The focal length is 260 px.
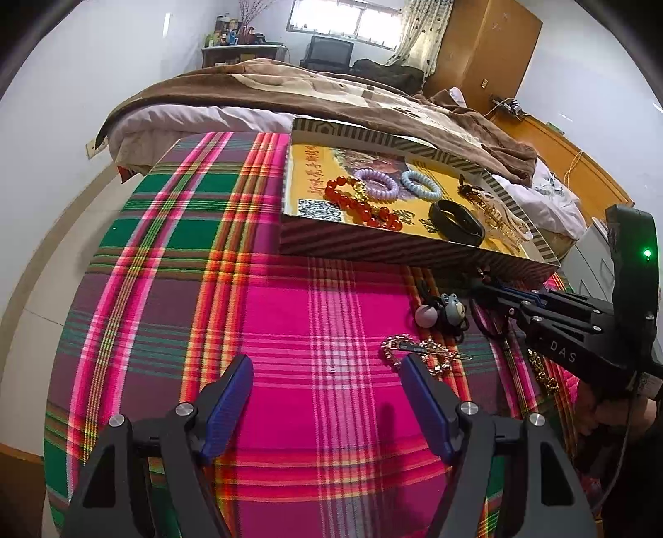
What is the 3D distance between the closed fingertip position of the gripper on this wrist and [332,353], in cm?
1.1

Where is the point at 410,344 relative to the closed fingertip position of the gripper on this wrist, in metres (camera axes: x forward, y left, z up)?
(0.022, -0.052, 0.000)

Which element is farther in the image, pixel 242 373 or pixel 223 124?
pixel 223 124

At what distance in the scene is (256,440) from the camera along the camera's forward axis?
104mm

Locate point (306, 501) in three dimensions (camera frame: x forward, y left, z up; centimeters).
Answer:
(8.9, 1.0, -10.0)

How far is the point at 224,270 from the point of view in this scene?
159 mm

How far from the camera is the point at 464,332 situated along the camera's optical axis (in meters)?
0.17

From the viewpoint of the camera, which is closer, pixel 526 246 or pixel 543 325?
pixel 543 325

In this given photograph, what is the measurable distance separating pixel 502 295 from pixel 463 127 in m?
1.65

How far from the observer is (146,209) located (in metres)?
0.18

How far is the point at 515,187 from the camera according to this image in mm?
665

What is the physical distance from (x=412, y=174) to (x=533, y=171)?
116.6 cm

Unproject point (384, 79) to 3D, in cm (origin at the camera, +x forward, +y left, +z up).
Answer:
(167.1, -50.5, 189.8)

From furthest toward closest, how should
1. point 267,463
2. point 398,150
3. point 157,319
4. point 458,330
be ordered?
point 398,150
point 458,330
point 157,319
point 267,463

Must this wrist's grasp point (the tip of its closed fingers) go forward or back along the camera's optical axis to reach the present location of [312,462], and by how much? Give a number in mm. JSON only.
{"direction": "back", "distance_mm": 28}

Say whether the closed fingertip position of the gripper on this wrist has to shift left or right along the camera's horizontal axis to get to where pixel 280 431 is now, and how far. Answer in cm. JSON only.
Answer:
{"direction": "left", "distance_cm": 2.3}

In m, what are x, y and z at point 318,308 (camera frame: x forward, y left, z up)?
(0.157, 0.006, -0.012)

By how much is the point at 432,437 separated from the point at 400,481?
56mm

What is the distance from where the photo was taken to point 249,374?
0.371 feet

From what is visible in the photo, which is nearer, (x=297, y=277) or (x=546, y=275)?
(x=297, y=277)

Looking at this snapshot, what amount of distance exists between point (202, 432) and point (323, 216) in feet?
0.60

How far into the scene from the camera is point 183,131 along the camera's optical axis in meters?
0.46

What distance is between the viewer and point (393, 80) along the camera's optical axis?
1683 mm

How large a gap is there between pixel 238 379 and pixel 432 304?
128 mm

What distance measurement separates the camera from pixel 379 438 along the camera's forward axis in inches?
4.55

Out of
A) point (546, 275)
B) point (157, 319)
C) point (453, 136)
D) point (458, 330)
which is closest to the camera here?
point (157, 319)

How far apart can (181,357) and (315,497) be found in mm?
100
